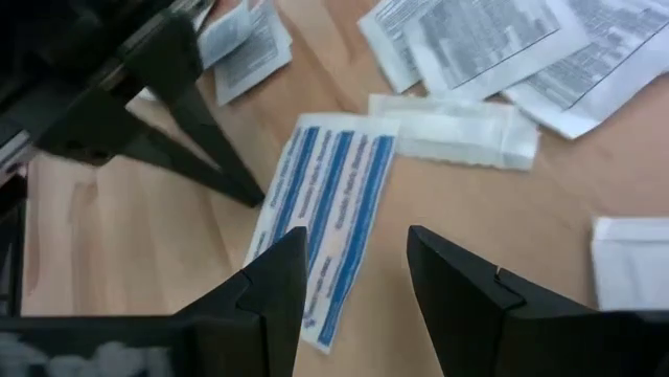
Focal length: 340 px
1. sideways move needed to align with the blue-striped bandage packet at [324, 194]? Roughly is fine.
Left: 14 mm
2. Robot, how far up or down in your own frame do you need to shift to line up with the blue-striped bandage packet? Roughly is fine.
Up: 4 mm
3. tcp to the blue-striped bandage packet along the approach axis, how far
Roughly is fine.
35 mm
